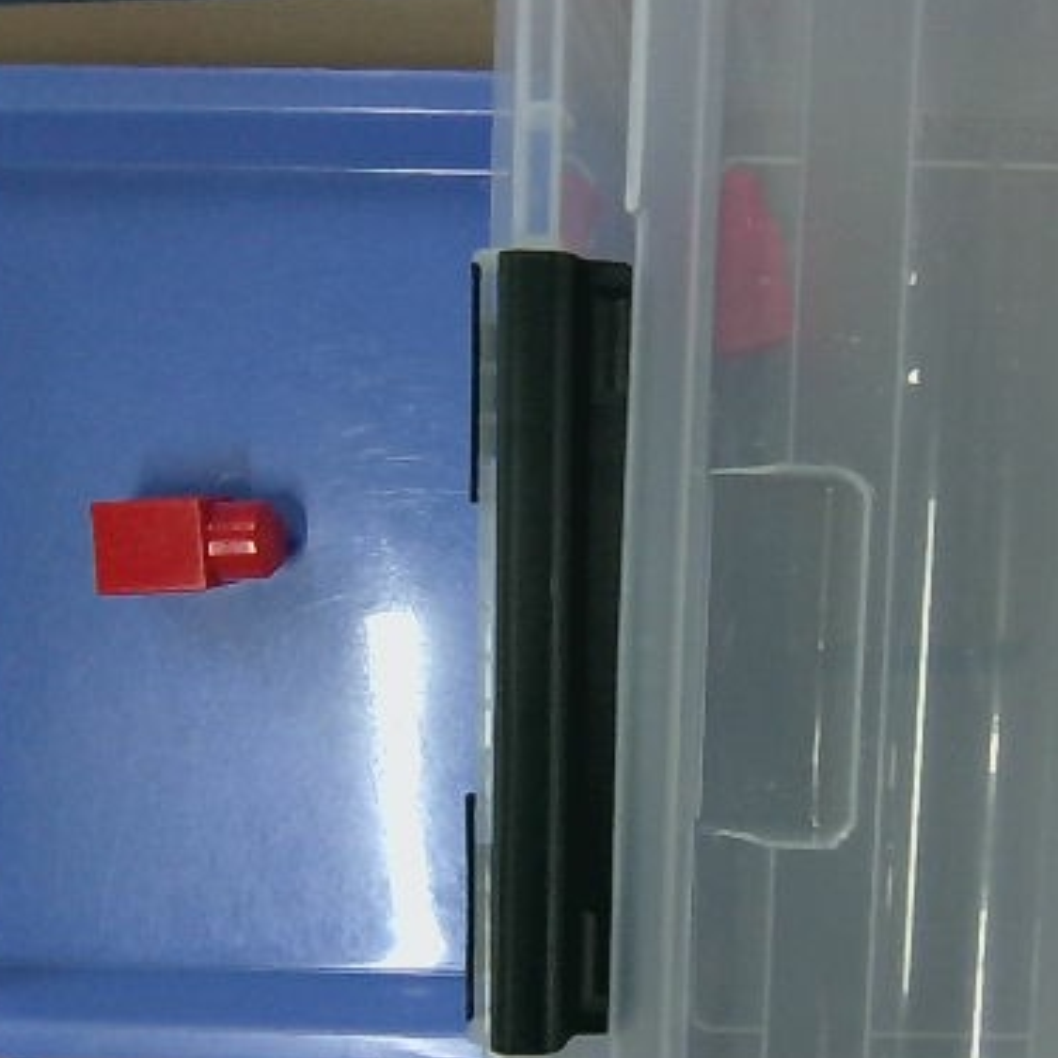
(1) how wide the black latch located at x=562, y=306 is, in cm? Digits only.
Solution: 2.7
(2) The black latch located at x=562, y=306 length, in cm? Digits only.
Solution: 17.6
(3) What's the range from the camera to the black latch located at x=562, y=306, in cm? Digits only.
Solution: 28.2
